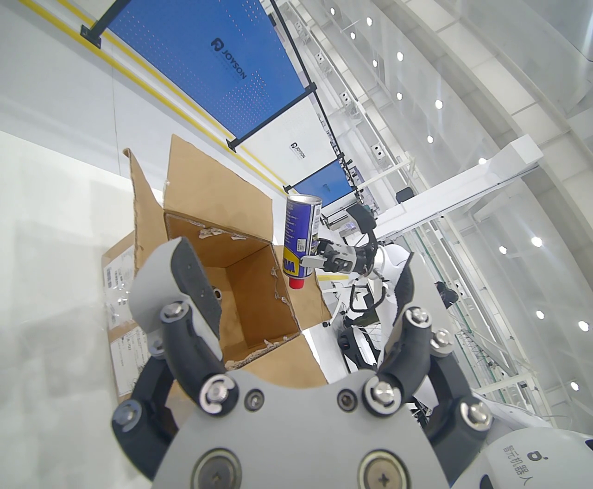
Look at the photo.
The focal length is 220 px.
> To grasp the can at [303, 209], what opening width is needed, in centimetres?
6.5 cm wide.
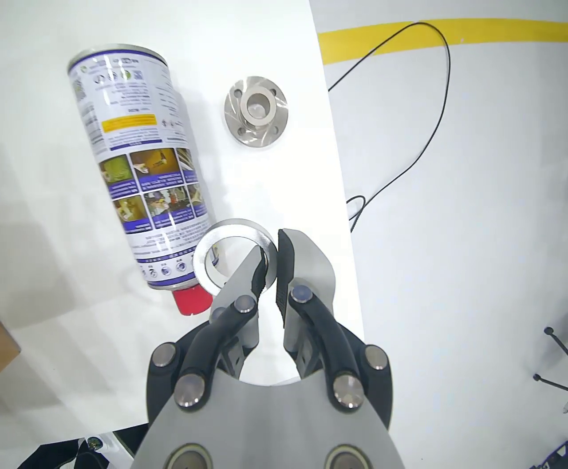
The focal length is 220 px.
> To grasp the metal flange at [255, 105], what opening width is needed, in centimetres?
5.6 cm wide.
